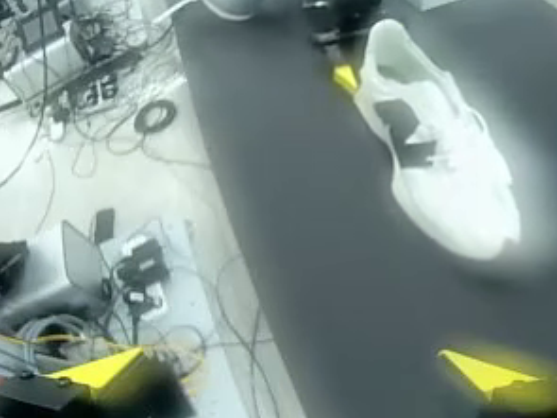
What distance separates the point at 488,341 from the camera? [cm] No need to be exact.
The depth is 34 centimeters.

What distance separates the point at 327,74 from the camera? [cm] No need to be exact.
The point at 327,74 sits about 55 centimeters away.

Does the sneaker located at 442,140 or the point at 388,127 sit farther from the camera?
The point at 388,127 is deeper.

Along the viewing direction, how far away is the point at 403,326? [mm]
364 millimeters or so.

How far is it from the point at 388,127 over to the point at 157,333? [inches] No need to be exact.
Around 36 inches.

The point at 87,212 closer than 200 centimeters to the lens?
yes

